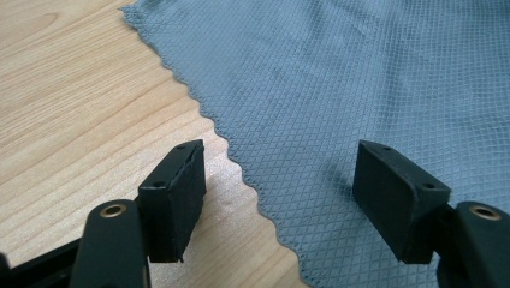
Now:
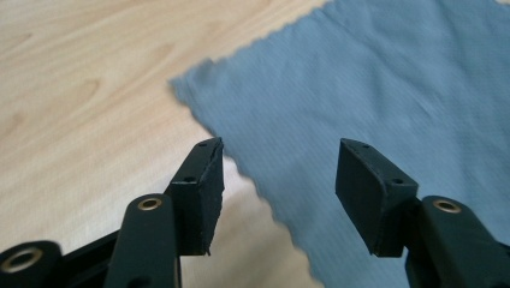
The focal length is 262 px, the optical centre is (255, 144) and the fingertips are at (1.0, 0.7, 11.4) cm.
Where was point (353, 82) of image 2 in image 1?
[294, 10]
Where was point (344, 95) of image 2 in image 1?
[285, 22]
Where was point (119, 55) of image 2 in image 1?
out of view
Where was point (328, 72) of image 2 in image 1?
[272, 4]
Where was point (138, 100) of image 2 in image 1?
[92, 27]
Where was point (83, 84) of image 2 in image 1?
[43, 16]
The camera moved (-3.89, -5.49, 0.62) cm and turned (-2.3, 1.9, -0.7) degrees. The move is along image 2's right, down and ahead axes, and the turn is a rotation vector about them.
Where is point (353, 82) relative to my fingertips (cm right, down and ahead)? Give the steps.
Match in image 1: (294, 10)
Lens distortion: small
Without the rotation = (294, 10) rotated by (2.3, -1.9, 0.7) degrees = (288, -2)
Disparity in y = -2 - 82 = -84 px
Pixels from centre = -2 - 144 = -146 px
Depth = (focal length · move down - pixels from centre · move ahead) / disparity = (262 · (-5.49) - (-146) · 0.62) / (-84) = (-1438.38 - (-90.52)) / (-84) = -1347.86 / (-84) = 16.0 cm
Right of the camera = (x - centre x) · depth / focal length = (353 - 255) · 16.0 / 262 = 6.0 cm
Down from the camera = (y - centre y) · depth / focal length = (82 - 144) · 16.0 / 262 = -3.8 cm
From the fingertips = (right, down, depth) - fingertips = (6.0, -3.8, 16.0) - (1.0, 0.7, 11.4) = (5.0, -4.5, 4.6) cm
Between the fingers? no
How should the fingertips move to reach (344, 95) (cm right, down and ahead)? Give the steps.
Match in image 1: (285, 22)
Lens distortion: small
Without the rotation = (285, 22) rotated by (2.3, -1.9, 0.7) degrees = (278, 10)
Disparity in y = 10 - 95 = -85 px
Pixels from centre = 10 - 144 = -134 px
Depth = (focal length · move down - pixels from centre · move ahead) / disparity = (262 · (-5.49) - (-134) · 0.62) / (-85) = (-1438.38 - (-83.08)) / (-85) = -1355.3 / (-85) = 15.9 cm
Right of the camera = (x - centre x) · depth / focal length = (344 - 255) · 15.9 / 262 = 5.4 cm
Down from the camera = (y - centre y) · depth / focal length = (95 - 144) · 15.9 / 262 = -3.0 cm
From the fingertips = (right, down, depth) - fingertips = (5.4, -3.0, 15.9) - (1.0, 0.7, 11.4) = (4.4, -3.7, 4.5) cm
Between the fingers? no
